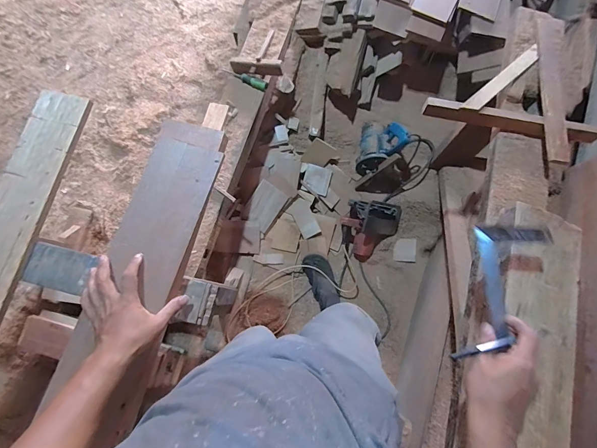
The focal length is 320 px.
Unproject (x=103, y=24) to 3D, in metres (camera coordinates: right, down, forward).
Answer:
(-0.917, -0.940, 1.606)

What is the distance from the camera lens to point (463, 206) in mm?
1046

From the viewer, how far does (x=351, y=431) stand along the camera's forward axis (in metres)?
0.341

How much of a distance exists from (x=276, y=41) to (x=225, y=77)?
0.376m

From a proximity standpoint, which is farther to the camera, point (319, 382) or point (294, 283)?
point (294, 283)

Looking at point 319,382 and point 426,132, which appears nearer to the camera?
point 319,382

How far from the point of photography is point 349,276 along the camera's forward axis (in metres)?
1.368

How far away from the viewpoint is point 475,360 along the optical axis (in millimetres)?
424

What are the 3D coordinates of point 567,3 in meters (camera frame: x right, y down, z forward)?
(0.944, -0.769, 1.107)

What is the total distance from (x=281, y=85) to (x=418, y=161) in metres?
0.632

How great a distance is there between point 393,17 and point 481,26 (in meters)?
0.293

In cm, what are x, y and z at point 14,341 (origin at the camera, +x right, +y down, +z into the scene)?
(-107.9, 45.0, 128.0)

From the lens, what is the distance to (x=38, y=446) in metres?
0.375

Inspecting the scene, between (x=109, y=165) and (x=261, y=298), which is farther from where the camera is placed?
(x=109, y=165)

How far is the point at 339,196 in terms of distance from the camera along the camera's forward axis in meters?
1.421

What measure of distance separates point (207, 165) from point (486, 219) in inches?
23.31

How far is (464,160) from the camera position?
1199 millimetres

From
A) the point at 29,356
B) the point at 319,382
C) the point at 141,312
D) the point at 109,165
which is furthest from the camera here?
the point at 109,165

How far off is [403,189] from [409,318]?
540 mm

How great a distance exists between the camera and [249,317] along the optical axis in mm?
1325

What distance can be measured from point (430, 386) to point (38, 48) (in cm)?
212.8

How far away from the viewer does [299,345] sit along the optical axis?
1.697 feet

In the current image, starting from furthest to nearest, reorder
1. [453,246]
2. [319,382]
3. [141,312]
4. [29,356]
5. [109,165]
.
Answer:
[109,165], [29,356], [453,246], [141,312], [319,382]
